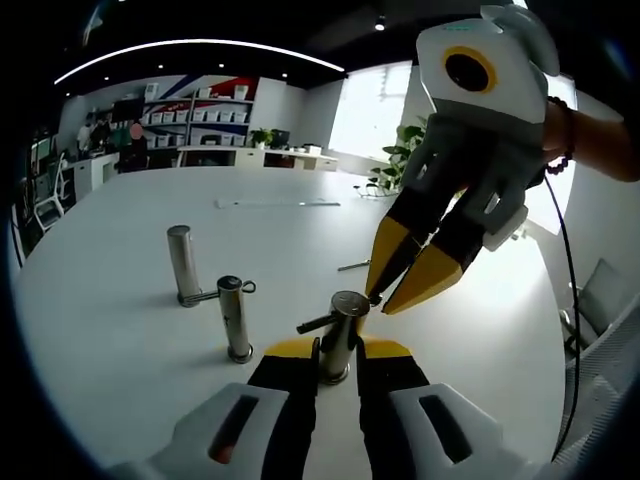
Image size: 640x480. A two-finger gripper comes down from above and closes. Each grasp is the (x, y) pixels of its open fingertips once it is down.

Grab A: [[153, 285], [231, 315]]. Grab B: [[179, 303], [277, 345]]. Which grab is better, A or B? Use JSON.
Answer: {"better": "B", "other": "finger_hits_object"}

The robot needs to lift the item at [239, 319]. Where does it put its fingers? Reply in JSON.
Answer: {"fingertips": [[214, 362], [245, 292]]}

